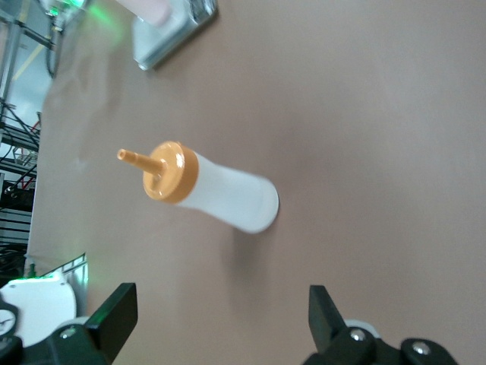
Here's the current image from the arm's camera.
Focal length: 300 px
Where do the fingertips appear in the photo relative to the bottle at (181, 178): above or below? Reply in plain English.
In the photo, the fingertips are below the bottle at (181, 178).
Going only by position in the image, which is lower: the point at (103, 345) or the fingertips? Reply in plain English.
In the image, the point at (103, 345) appears lower than the fingertips.
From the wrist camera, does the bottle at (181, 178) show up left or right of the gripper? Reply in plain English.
Horizontally, the bottle at (181, 178) is offset from the gripper to the left.
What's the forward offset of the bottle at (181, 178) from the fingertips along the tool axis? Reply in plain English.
The gripper's remaining advance to be level with the bottle at (181, 178) is 8 cm.
